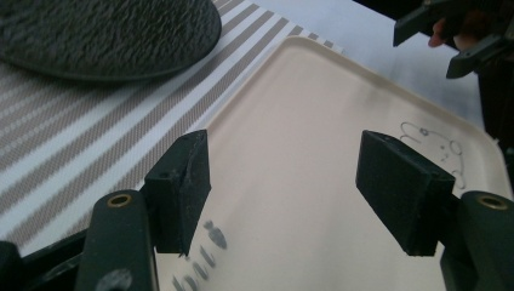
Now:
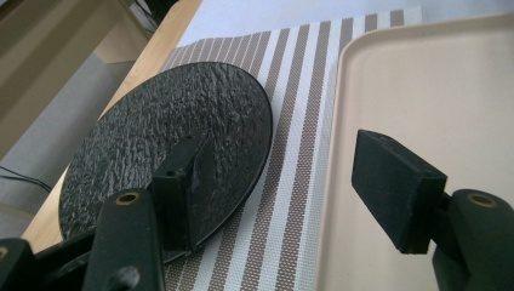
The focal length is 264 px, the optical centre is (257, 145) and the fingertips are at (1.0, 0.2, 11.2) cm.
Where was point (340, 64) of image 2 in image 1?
[277, 46]
